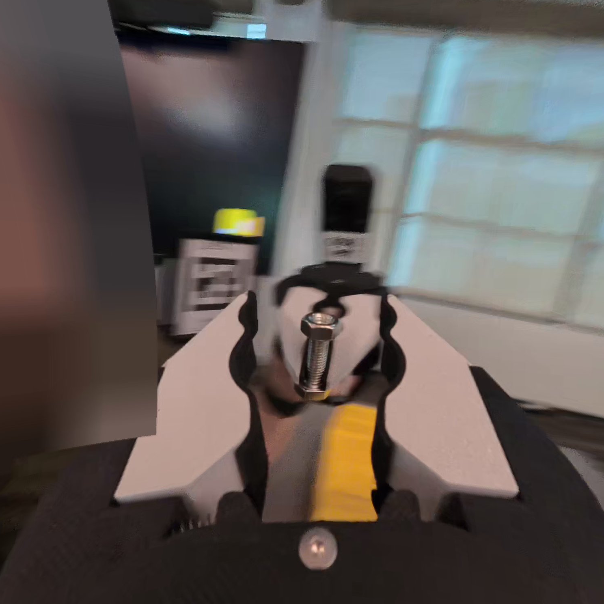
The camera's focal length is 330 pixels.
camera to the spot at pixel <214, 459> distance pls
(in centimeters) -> 7 centimetres
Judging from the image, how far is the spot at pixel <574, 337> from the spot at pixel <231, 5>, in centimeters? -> 393 centimetres
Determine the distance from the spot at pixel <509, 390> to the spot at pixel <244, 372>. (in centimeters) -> 334 centimetres
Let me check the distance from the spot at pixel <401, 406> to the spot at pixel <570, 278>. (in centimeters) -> 341 centimetres
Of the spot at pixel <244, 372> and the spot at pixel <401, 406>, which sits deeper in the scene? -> The spot at pixel <244, 372>
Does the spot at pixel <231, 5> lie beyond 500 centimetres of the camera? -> No
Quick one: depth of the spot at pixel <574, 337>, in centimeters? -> 260 centimetres
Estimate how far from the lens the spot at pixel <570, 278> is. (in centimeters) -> 263 centimetres
